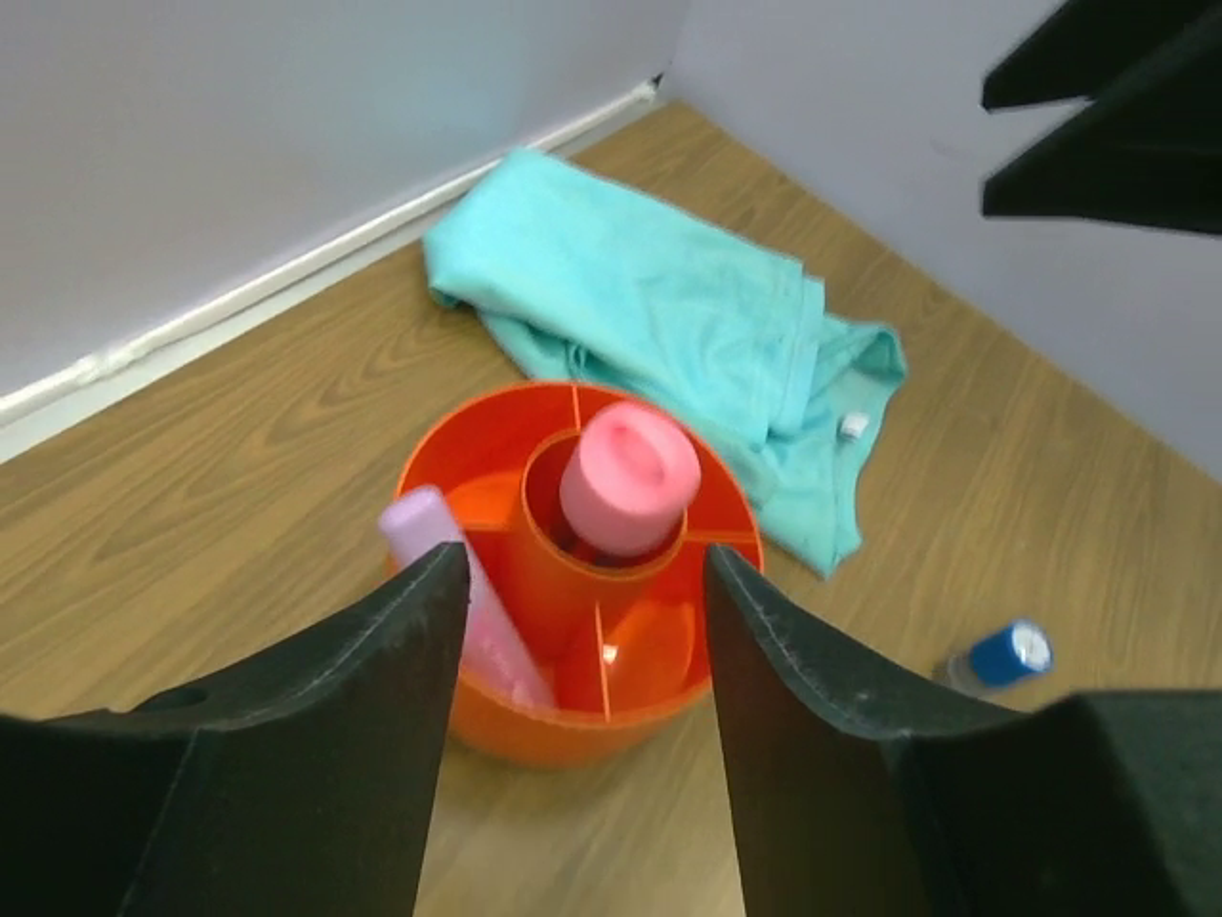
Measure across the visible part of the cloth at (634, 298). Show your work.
True span: about 31.0 cm
Edge pixels: (475, 190), (866, 456)
Span in pixels = sqrt((866 - 475)^2 + (456 - 190)^2) = 473 px
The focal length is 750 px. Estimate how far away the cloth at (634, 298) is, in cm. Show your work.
Depth = focal length * true span / span in pixels = 750 * 31.0 / 473 = 49.2 cm
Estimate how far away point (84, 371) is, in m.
0.377
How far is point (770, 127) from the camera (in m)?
0.689
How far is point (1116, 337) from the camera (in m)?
0.620
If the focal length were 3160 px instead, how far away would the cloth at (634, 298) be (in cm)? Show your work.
Depth = focal length * true span / span in pixels = 3160 * 31.0 / 473 = 207.1 cm
